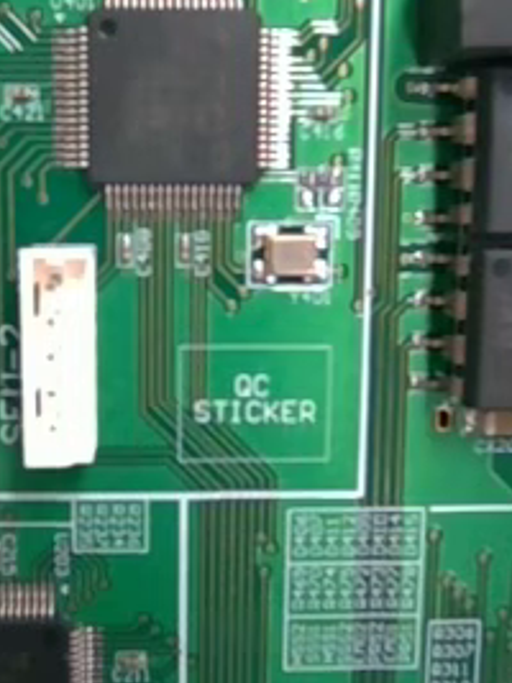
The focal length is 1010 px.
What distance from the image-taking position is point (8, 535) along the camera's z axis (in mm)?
62

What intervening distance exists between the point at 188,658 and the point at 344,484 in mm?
15

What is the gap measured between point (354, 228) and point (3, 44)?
0.077 ft

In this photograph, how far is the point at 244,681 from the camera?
6.5 centimetres

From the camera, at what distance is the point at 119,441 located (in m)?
0.062

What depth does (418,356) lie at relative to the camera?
0.208ft

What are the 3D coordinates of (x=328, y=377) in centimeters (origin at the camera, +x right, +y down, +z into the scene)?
(0.4, 0.2, 6.3)

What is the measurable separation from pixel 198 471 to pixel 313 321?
0.012 meters

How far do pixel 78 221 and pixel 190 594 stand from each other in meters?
0.024

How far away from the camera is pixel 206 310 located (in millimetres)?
61

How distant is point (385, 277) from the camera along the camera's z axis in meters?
0.062

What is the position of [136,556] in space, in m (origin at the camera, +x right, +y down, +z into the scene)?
(-0.008, 0.014, 0.063)

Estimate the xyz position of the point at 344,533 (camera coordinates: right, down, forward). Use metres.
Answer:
(0.005, 0.012, 0.064)

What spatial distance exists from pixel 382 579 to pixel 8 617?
24 millimetres

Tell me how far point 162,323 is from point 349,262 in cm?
1.2

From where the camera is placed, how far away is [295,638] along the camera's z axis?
6.5 cm

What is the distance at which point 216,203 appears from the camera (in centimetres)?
6.1

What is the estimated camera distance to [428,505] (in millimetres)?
65
